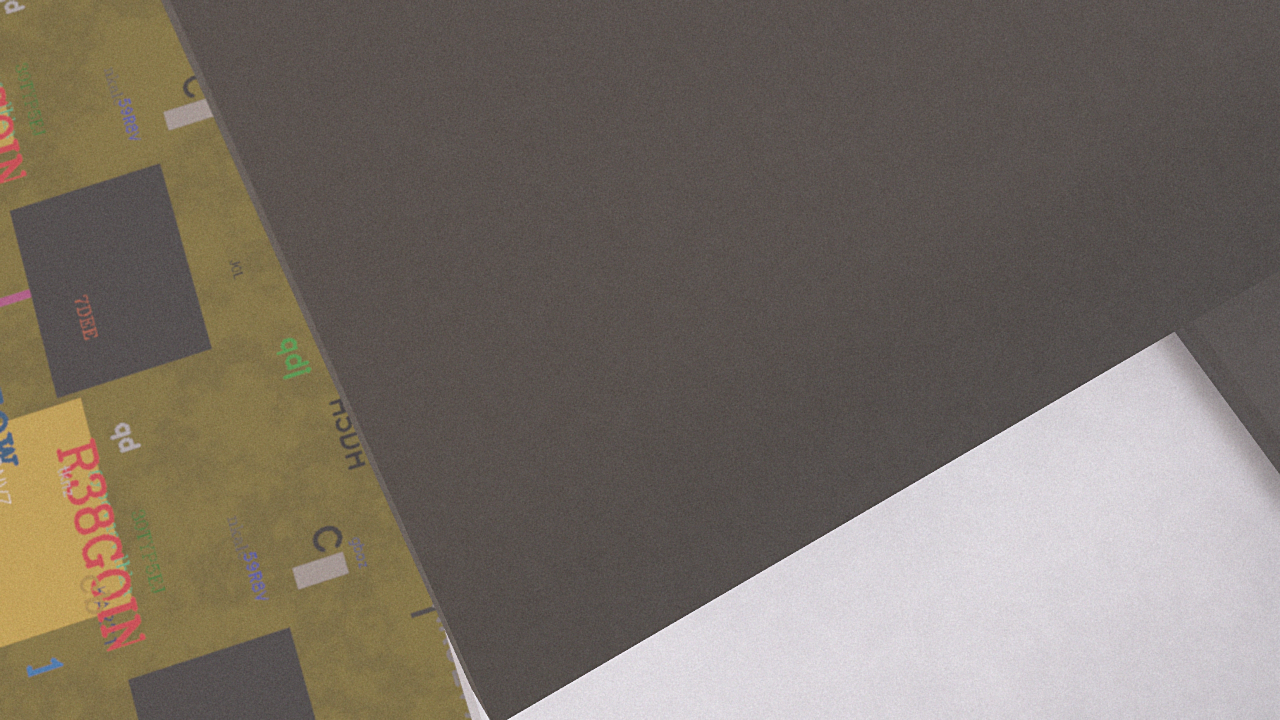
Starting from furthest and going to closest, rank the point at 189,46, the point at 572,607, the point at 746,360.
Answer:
1. the point at 572,607
2. the point at 746,360
3. the point at 189,46

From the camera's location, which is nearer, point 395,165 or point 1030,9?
point 395,165

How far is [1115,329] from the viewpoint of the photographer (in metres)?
0.502

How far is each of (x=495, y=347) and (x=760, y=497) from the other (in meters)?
0.110

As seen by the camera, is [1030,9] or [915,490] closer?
[1030,9]

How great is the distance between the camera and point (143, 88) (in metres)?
1.437

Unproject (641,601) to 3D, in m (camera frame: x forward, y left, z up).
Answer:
(0.488, 0.000, -0.040)

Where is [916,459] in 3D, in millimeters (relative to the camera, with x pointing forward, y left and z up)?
(503, -48, -17)

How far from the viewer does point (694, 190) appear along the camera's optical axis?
37.0 centimetres

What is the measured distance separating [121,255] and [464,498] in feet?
3.336

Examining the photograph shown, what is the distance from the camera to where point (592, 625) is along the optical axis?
0.485 m

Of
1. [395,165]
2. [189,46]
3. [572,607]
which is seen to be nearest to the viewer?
[189,46]

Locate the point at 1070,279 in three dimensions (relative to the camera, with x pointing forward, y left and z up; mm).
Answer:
(470, -69, 13)

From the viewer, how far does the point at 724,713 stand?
593 mm

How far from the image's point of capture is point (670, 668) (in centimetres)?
59.8

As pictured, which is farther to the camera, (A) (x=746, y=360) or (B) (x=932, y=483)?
(B) (x=932, y=483)

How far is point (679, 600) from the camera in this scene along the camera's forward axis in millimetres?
498

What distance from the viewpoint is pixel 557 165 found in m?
0.345

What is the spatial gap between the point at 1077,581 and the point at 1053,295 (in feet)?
0.461

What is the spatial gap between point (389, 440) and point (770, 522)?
0.121 m

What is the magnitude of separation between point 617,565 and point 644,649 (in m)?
0.135

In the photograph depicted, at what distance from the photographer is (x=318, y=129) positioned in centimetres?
31.0
